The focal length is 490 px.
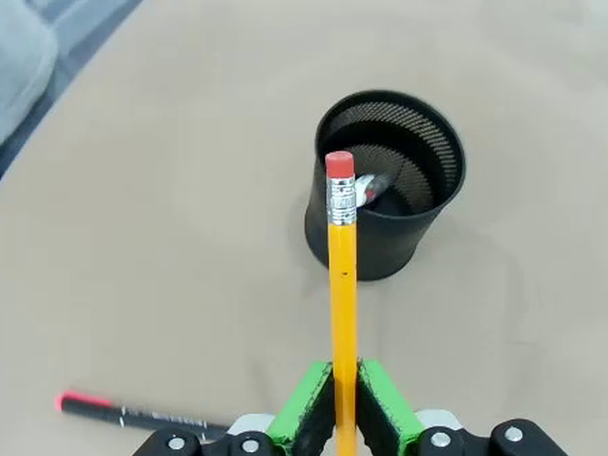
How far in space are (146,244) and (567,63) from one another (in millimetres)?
427

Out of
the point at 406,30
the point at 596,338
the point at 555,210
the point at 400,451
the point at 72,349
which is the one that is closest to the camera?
the point at 400,451

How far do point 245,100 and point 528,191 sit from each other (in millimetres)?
236

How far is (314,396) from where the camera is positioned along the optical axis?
126 millimetres

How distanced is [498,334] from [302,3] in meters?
0.336

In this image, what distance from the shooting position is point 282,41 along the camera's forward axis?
0.410 m

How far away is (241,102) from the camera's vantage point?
1.247ft

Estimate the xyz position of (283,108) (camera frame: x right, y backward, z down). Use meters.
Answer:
(-0.016, -0.380, -0.094)

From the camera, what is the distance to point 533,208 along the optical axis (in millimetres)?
357

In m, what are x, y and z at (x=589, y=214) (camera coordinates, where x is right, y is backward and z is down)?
(0.235, -0.359, -0.014)

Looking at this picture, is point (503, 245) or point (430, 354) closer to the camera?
point (430, 354)

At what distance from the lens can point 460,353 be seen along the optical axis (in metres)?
0.308

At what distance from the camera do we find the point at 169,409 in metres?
0.284

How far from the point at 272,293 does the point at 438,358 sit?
0.385ft

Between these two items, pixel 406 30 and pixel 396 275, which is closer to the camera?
pixel 396 275

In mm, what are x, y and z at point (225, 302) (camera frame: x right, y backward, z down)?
(-52, -315, 48)

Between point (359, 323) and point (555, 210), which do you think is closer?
point (359, 323)

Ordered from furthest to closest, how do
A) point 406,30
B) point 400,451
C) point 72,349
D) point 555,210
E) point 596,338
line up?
point 406,30 → point 555,210 → point 596,338 → point 72,349 → point 400,451

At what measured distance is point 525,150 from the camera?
14.95 inches

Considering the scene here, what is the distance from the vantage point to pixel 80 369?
0.951ft

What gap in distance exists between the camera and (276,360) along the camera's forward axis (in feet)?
0.989

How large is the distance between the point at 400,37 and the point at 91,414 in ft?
1.287

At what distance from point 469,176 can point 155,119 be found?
0.248m
